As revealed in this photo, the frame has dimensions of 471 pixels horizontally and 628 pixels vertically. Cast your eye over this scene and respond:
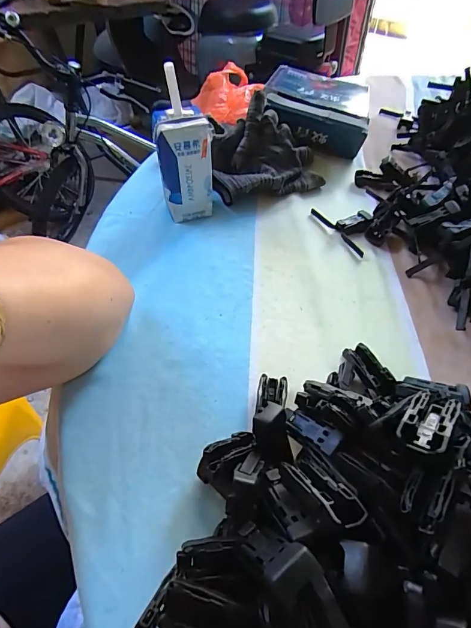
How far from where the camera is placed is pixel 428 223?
382 millimetres

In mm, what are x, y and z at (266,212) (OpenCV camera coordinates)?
(35, -117, 445)

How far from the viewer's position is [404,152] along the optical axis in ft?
1.815

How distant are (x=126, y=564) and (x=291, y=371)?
0.167 metres

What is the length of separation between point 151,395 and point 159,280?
12.2 centimetres

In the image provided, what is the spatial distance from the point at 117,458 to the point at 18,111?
6.589 ft

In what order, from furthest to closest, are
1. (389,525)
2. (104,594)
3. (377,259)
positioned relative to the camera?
(377,259) → (104,594) → (389,525)

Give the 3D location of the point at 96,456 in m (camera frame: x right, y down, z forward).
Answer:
(-0.093, 0.095, 0.257)

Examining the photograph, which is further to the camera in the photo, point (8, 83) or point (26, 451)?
point (8, 83)

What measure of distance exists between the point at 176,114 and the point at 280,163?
145 mm

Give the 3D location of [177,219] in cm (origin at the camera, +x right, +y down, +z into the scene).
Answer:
(-6.3, -10.3, 42.3)

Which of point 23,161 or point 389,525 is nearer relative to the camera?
point 389,525

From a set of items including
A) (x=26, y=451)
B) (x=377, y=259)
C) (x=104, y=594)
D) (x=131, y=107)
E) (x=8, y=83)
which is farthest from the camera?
(x=131, y=107)

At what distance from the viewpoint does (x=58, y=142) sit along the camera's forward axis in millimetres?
1288

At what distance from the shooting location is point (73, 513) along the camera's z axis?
0.234 m

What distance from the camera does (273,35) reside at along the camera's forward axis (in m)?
1.810

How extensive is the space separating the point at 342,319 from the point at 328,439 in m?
0.130

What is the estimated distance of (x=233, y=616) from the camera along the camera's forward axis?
0.532 ft

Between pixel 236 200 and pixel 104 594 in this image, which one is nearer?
pixel 104 594

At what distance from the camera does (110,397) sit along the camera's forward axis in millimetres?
286

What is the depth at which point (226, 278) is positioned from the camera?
372mm

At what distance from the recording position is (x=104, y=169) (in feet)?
6.922

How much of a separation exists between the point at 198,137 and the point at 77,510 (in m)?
0.315
